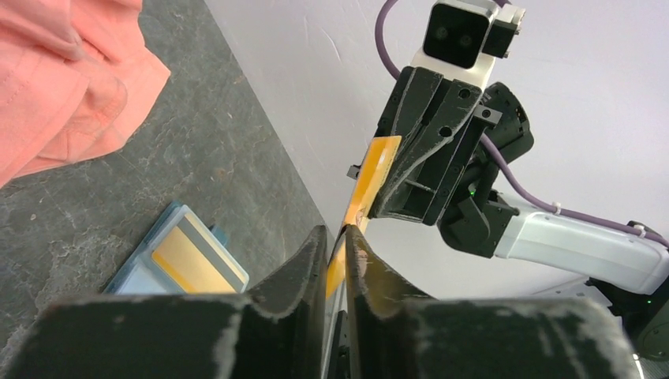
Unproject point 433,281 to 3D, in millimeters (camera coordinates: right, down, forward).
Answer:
(208, 203, 759)

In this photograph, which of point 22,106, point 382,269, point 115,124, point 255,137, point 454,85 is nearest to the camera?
point 382,269

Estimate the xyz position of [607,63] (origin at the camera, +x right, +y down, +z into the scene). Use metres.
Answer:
(0.443, -0.210, 0.559)

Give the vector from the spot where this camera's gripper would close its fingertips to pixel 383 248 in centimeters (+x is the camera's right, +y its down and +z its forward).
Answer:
(9.6, 10.8, 59.7)

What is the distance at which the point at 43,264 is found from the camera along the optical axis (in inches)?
7.33

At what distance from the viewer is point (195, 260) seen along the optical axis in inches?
10.77

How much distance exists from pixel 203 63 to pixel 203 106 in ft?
0.31

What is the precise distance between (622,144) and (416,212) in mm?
578

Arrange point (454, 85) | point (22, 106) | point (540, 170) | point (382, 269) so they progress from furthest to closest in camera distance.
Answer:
point (540, 170) → point (454, 85) → point (22, 106) → point (382, 269)

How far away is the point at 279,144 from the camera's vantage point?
62.5cm

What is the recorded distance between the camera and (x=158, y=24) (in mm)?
406

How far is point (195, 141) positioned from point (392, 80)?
38.0 cm

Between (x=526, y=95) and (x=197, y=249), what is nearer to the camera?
(x=197, y=249)

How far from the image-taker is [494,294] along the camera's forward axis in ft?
2.47

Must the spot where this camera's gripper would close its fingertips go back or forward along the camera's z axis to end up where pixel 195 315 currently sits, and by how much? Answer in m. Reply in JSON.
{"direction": "back", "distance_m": 0.117}

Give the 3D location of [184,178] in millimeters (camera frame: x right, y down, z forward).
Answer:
(-152, -12, 331)

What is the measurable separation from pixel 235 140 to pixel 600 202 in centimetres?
66.6

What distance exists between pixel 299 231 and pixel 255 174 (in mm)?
120

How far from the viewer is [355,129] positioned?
655 millimetres

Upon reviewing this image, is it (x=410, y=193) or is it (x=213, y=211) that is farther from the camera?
(x=213, y=211)

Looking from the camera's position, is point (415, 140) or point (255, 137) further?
point (255, 137)

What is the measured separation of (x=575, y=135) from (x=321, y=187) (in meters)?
0.48

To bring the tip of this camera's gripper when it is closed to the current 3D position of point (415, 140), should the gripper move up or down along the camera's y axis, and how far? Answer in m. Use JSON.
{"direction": "up", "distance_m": 0.050}

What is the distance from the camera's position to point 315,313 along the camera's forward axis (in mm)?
78

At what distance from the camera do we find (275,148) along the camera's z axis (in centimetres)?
59.9

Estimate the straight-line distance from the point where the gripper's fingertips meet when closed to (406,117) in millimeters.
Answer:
112

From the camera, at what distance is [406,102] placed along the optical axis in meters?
0.23
